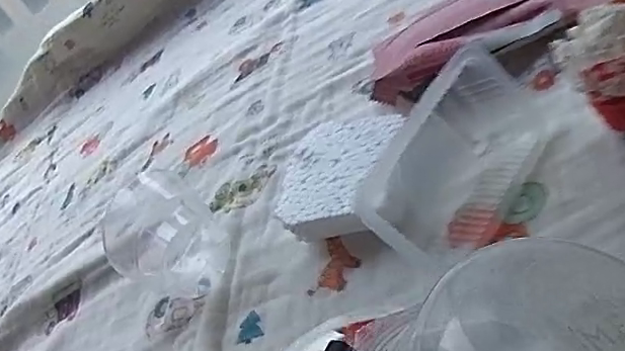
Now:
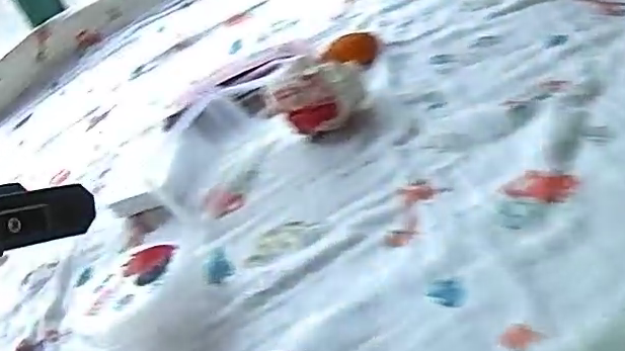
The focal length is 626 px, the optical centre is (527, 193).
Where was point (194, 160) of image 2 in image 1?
[430, 159]
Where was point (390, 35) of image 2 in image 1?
out of view
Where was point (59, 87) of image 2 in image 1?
[197, 17]
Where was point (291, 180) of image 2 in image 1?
[609, 210]
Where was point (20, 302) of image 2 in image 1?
[151, 348]
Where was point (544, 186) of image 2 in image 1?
out of view
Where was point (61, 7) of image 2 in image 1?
out of view
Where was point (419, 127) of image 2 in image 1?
out of view
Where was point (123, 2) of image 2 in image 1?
out of view
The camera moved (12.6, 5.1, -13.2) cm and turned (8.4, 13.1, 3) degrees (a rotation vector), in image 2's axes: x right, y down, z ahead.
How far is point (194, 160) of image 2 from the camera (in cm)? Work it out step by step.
Same point in image 1: (430, 159)
Lens distortion: too large to triangulate
Depth ≈ 41.0 cm
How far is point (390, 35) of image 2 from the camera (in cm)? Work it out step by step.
Same point in image 1: out of view, so can't triangulate
Depth ≈ 46.9 cm
